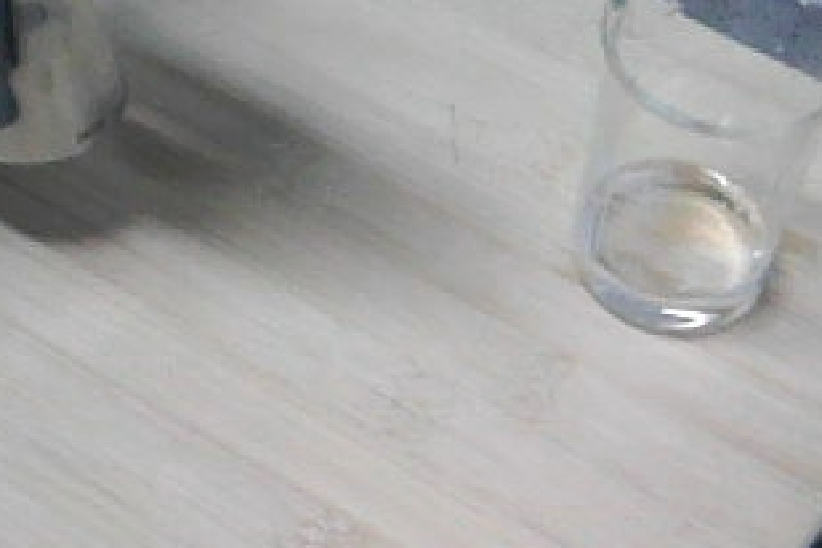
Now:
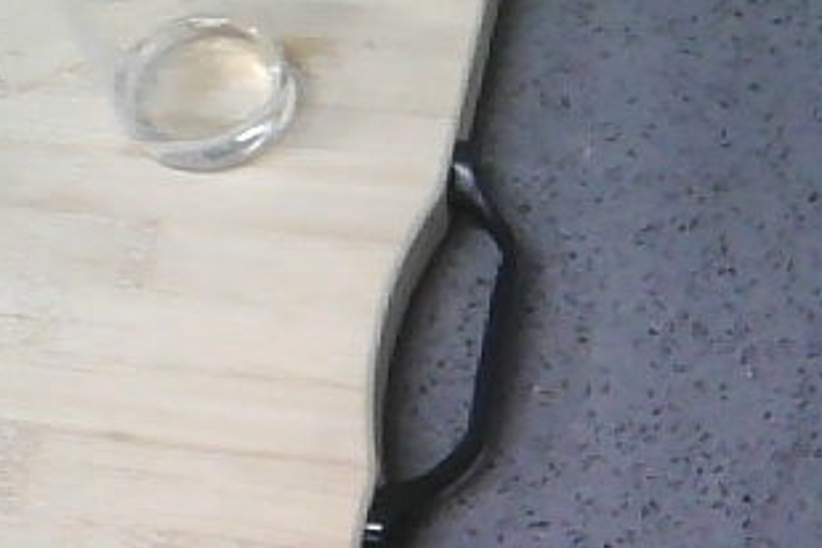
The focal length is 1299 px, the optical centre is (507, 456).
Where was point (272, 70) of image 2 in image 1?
[753, 254]
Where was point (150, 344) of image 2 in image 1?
[523, 493]
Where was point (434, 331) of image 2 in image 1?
out of view
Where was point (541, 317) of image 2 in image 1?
out of view
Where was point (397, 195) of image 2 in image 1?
out of view
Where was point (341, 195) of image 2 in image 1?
[781, 416]
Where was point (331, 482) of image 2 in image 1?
out of view
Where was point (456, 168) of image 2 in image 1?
out of view
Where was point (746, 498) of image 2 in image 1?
out of view
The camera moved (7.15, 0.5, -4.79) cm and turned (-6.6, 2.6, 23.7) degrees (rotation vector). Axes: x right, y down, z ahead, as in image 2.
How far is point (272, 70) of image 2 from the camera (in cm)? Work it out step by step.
Match in image 1: (753, 254)
Lens distortion: small
Corrected for the turn = (753, 254) rotated by (6.6, -2.6, -23.7) degrees = (565, 30)
Disparity in x = 565 − 272 = 293 px
Pixels from centre = 565 − 507 = 58 px
Depth = (focal length × move right − pixels from centre × move ahead) ÷ disparity = (1299 × 7.15 − 58 × (-4.79)) ÷ 293 = (9287.85 − (-277.82)) ÷ 293 = 9565.67 ÷ 293 = 32.6 cm
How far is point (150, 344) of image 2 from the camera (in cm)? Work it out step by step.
Match in image 1: (523, 493)
Lens distortion: small
Corrected for the turn = (523, 493) rotated by (6.6, -2.6, -23.7) degrees = (449, 350)
Disparity in x = 449 − 150 = 299 px
Pixels from centre = 449 − 507 = -58 px
Depth = (focal length × move right − pixels from centre × move ahead) ÷ disparity = (1299 × 7.15 − (-58) × (-4.79)) ÷ 299 = (9287.85 − 277.82) ÷ 299 = 9010.03 ÷ 299 = 30.1 cm
